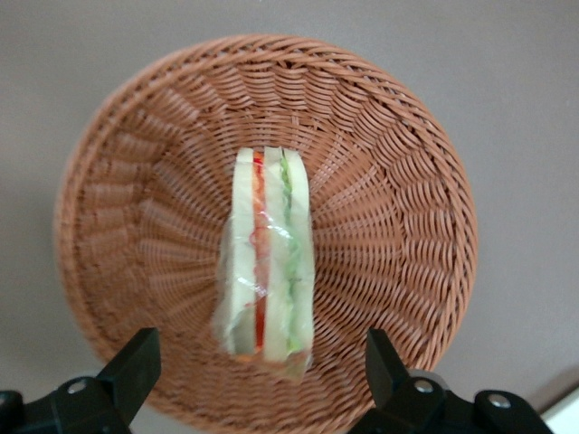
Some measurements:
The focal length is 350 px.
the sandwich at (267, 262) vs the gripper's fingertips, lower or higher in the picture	higher
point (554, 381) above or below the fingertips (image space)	below
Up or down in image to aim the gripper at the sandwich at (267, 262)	up
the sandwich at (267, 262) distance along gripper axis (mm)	34
